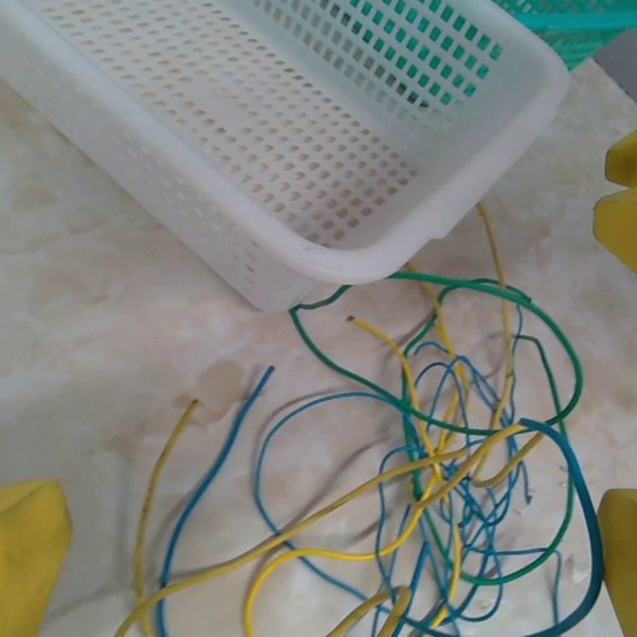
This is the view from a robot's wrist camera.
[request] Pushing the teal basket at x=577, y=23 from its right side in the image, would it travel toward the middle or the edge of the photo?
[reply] the middle
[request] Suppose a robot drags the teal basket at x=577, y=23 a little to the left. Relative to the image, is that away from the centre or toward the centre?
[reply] toward the centre
